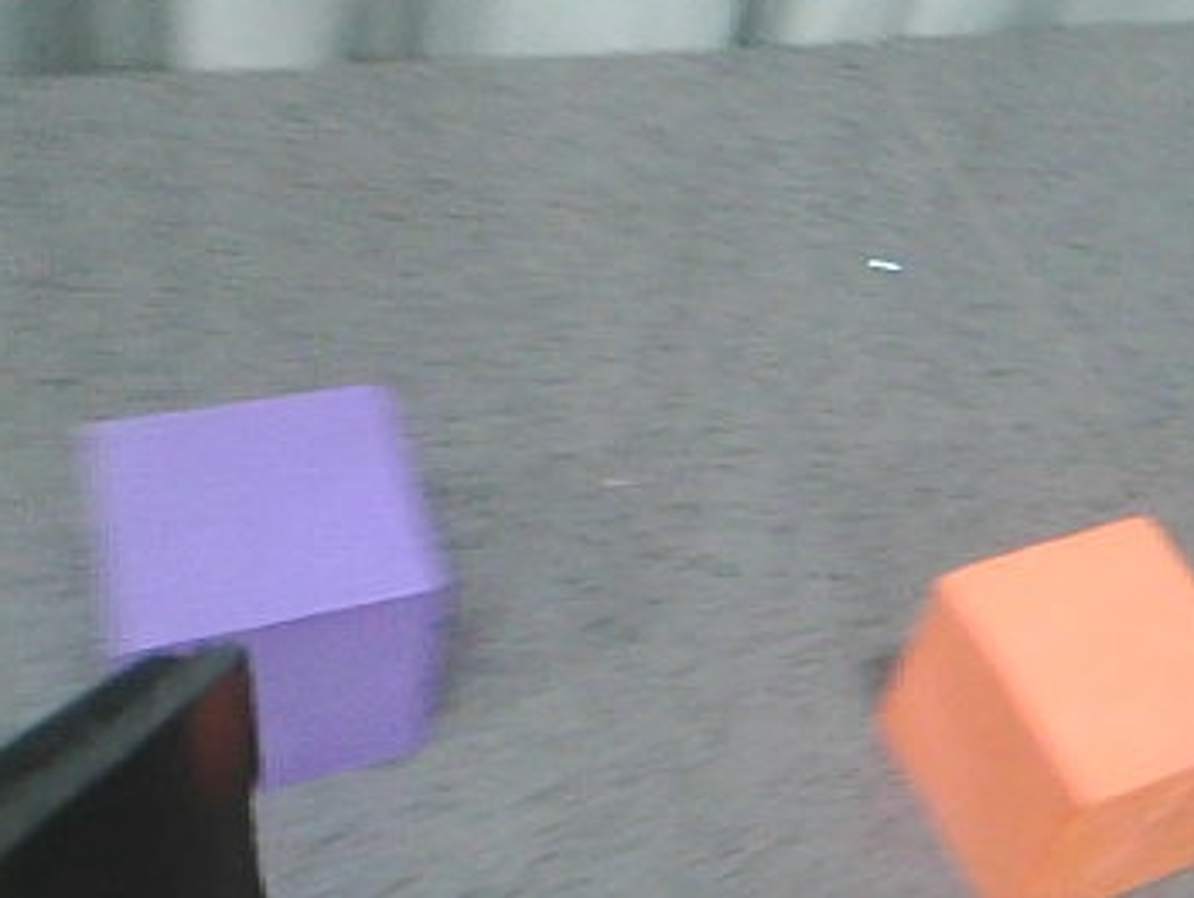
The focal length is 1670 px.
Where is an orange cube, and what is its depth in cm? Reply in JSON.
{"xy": [1079, 715], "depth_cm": 35.3}
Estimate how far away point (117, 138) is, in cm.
50.9
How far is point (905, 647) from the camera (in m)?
0.43
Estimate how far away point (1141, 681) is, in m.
0.36
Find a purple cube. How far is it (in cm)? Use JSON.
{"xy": [271, 568], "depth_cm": 33.7}
